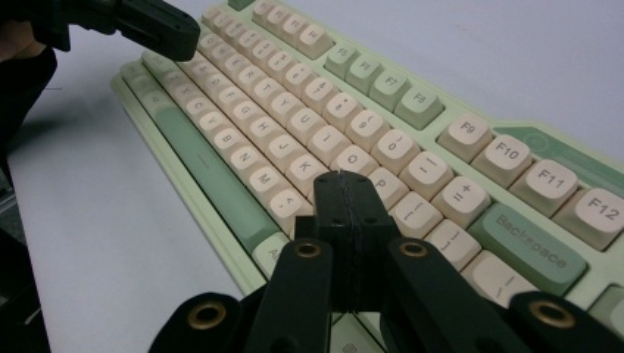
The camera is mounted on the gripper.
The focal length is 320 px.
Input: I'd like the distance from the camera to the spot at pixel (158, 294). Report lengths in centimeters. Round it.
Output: 17 cm
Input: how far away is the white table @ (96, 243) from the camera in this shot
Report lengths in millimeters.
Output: 192 mm
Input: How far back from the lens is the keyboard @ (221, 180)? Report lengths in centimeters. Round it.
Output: 17 cm
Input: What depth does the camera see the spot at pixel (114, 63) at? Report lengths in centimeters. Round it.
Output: 30 cm
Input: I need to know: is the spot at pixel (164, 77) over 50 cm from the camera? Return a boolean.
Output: false
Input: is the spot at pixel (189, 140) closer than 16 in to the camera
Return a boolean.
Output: true
